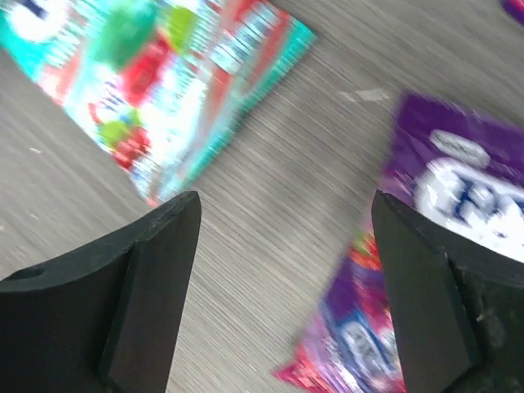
Prompt: Which has less clearance from the photo's bottom edge, the glossy green packet @ (154, 45) or the purple packet @ (517, 191)?
Response: the purple packet

Prompt: From the camera's view, which way should the gripper move to reach the purple packet @ (517, 191): right or left?
Response: right

Prompt: Going left to right through the image, is the purple packet @ (517, 191) the first of the glossy green packet @ (154, 45) and the purple packet @ (517, 191) you would count?
Response: no

Prompt: Swiping the glossy green packet @ (154, 45) away from the gripper: left or right, from the camera's view?
Response: left

